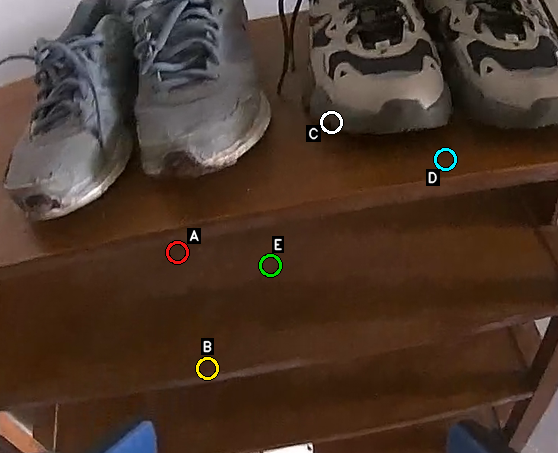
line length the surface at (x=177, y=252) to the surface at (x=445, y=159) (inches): 13.0
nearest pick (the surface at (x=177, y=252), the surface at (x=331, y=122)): surface at (x=331, y=122)
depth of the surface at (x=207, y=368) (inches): 20.0
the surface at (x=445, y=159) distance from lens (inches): 14.8
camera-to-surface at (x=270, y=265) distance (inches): 22.8
